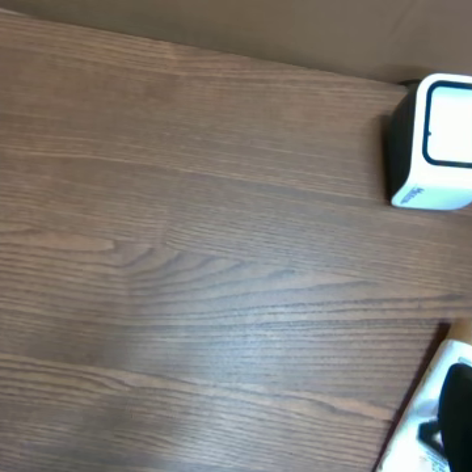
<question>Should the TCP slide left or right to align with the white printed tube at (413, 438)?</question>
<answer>right</answer>
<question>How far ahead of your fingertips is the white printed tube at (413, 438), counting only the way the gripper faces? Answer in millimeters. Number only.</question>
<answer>197</answer>
